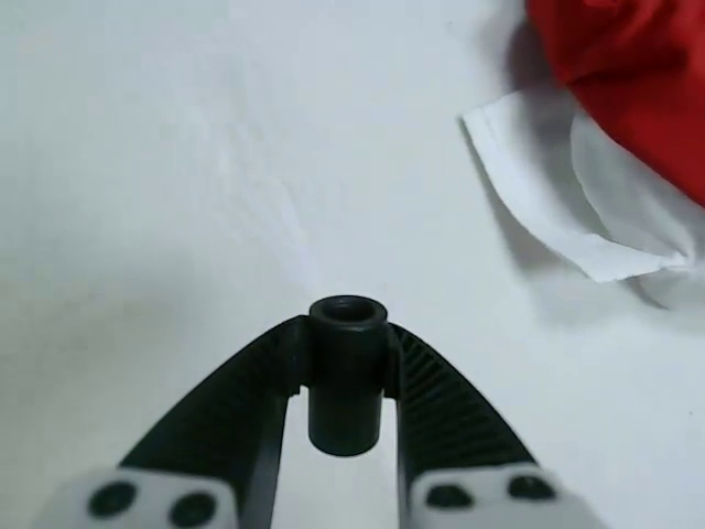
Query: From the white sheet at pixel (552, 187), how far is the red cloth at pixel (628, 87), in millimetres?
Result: 61 mm
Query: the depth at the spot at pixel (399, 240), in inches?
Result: 10.3 in
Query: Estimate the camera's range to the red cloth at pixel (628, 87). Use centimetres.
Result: 21.8 cm
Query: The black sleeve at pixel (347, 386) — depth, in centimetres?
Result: 12.7 cm
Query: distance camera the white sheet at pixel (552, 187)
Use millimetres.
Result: 264 mm
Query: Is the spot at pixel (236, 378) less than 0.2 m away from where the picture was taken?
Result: yes
